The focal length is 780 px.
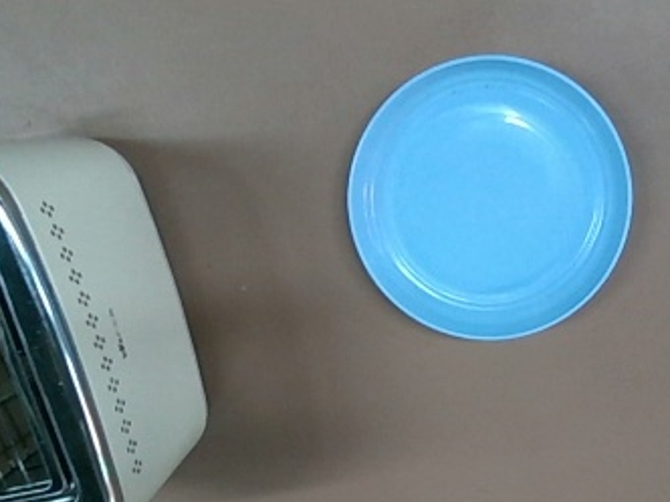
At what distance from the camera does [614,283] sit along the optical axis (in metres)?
0.56

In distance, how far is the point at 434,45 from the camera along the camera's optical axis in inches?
21.74

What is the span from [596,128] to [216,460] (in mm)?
386

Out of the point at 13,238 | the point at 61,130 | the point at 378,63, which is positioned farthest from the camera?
the point at 61,130

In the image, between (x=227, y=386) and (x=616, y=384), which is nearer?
(x=616, y=384)

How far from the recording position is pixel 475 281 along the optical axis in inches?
22.26

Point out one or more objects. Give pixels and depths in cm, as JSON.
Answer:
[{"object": "toaster", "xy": [118, 317], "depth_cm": 49.6}, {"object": "blue plate", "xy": [487, 194], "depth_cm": 55.4}]

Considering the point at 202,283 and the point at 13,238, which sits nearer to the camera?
the point at 13,238

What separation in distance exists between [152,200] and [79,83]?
0.09m

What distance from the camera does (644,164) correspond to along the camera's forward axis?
542mm

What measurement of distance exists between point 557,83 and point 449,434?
0.27m

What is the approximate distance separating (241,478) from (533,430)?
0.24 m

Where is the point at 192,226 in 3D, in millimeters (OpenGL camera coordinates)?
(-103, 16, -601)

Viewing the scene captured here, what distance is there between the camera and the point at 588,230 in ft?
1.78

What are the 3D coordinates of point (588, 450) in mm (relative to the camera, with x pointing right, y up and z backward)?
(198, -157, -583)

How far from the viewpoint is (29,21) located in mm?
594

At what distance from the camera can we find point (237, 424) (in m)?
0.62

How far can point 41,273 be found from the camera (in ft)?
1.43
